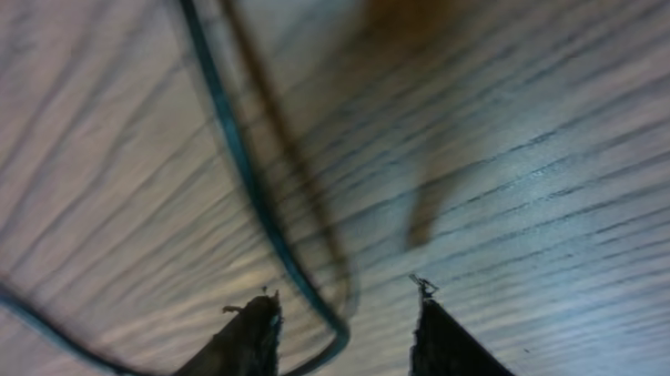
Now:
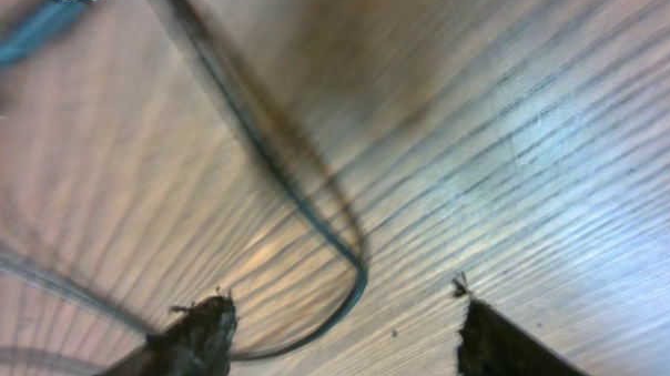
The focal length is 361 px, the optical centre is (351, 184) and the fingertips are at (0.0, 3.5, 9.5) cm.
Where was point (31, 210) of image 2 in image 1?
out of view
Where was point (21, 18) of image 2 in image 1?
out of view
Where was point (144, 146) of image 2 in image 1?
[123, 123]
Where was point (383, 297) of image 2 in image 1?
[377, 352]
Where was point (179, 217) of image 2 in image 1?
[146, 219]
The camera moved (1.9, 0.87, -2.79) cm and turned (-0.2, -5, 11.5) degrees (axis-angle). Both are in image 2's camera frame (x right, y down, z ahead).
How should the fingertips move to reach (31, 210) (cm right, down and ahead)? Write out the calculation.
In image 1: out of view, so can't triangulate
Depth ≈ 14.7 cm
Right of the camera ≈ -13.2 cm
Down from the camera ≈ 1.1 cm
From the fingertips = (right, down, depth) − fingertips = (-13.2, 1.1, 14.7) − (0.0, 3.5, 9.5) = (-13.2, -2.4, 5.2) cm
Between the fingers? no
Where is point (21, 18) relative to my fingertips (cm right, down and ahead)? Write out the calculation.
In image 1: out of view, so can't triangulate
Depth ≈ 10.0 cm
Right of the camera = (x − centre x) × depth ÷ focal length = (21 − 351) × 10.0 ÷ 361 = -9.1 cm
Down from the camera = (y − centre y) × depth ÷ focal length = (18 − 184) × 10.0 ÷ 361 = -4.6 cm
From the fingertips = (right, down, depth) − fingertips = (-9.1, -4.6, 10.0) − (0.0, 3.5, 9.5) = (-9.1, -8.1, 0.5) cm
Between the fingers? no
